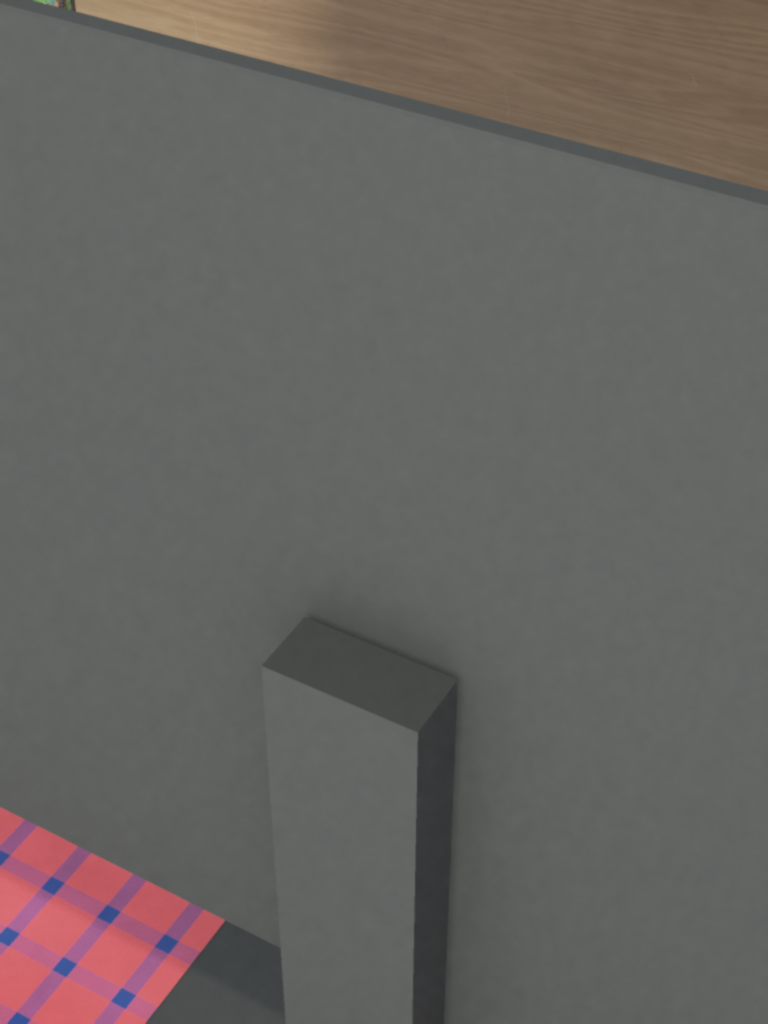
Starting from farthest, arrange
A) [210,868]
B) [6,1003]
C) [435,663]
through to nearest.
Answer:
[6,1003] > [210,868] > [435,663]

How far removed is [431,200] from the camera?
1.331 feet

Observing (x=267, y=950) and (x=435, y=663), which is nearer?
(x=435, y=663)

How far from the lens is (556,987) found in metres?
0.573

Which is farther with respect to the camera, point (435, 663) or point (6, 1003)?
point (6, 1003)

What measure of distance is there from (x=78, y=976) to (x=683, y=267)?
500 millimetres

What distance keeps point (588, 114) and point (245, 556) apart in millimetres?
667

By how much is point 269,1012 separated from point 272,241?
1.331ft

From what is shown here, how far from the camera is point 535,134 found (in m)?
0.386

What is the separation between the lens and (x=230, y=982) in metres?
0.734

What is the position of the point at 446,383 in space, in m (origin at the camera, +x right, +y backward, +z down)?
(0.017, -0.438, -0.034)

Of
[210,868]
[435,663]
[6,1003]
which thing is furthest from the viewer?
[6,1003]

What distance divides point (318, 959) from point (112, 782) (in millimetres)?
115

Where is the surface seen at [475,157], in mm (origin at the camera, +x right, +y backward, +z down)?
(22, -392, -84)

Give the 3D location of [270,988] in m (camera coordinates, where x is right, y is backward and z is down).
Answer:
(-0.050, -0.732, 0.211)

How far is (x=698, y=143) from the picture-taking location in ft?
3.523

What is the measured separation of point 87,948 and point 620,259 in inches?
19.41

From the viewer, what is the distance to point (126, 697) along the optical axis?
0.609 meters

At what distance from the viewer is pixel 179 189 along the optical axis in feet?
1.468

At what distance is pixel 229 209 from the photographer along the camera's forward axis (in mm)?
442

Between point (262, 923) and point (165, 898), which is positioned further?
point (165, 898)

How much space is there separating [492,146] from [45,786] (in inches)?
15.35

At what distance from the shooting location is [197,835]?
640 mm
